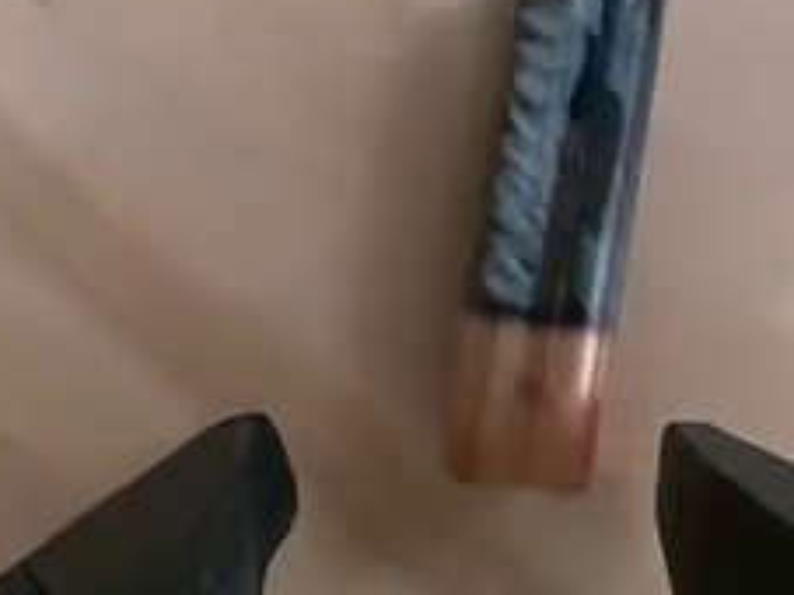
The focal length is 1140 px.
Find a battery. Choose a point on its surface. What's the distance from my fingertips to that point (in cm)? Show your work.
Where the fingertips would meet: at (477, 467), depth ≈ 10.9 cm
Battery: at (536, 327), depth ≈ 9.9 cm
Ahead = object depth − fingertip depth = 9.9 − 10.9 = -1.0 cm
Right of the fingertips ≈ 0.4 cm
Down from the fingertips ≈ -1.4 cm
Distance = √(ahead² + right² + down²) = √((-1.0)² + 0.4² + (-1.4)²) = 1.8 cm
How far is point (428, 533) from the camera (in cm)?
11.0
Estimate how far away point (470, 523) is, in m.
0.110
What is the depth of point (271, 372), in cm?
10.6
